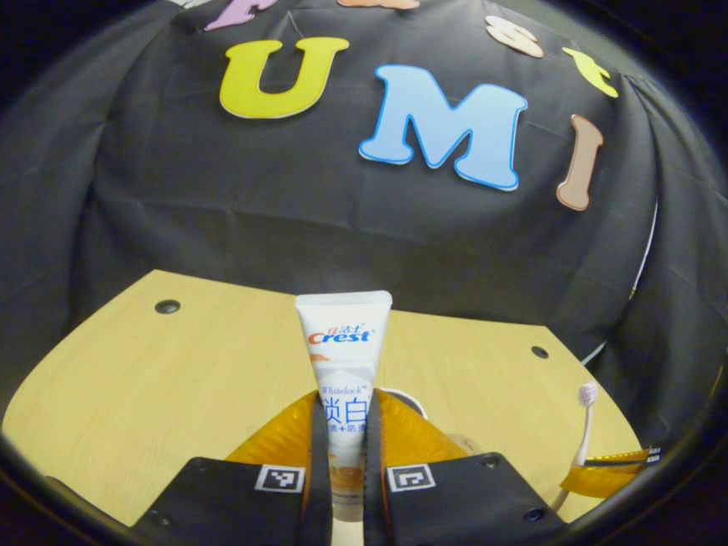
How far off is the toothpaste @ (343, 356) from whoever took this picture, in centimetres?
10.2 cm
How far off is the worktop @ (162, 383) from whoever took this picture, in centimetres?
27.5 cm
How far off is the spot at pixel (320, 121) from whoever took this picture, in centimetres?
50.8 cm
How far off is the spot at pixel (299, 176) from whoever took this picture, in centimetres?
55.7 cm
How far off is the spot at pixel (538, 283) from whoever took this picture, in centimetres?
71.4 cm
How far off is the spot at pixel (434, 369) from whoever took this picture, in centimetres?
47.2 cm
